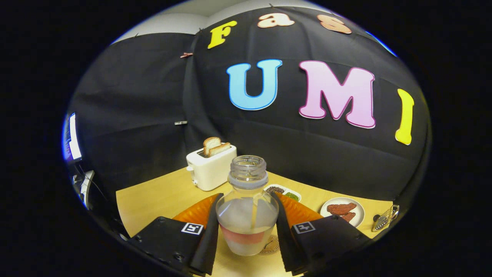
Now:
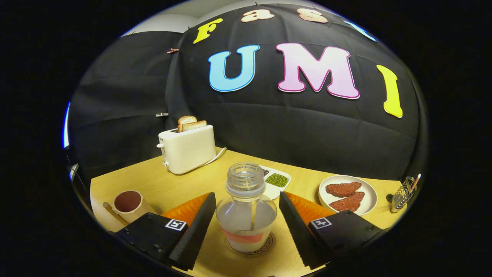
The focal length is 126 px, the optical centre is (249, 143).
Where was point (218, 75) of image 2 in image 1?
[238, 91]
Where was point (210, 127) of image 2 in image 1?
[234, 148]
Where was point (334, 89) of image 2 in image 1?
[353, 118]
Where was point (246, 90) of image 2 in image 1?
[267, 111]
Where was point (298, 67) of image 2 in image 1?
[321, 91]
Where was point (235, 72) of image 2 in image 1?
[256, 89]
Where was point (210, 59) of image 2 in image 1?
[228, 70]
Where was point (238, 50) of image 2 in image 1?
[259, 64]
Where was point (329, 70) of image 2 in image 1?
[351, 97]
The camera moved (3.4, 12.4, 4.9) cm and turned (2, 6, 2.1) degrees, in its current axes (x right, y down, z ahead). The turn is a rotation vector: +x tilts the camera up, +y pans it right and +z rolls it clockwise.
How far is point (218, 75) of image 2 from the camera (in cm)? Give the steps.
In image 1: (238, 91)
Lens distortion: too large to triangulate
Depth ≈ 58.7 cm
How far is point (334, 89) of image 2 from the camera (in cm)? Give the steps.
In image 1: (353, 118)
Lens distortion: too large to triangulate
Depth ≈ 36.4 cm
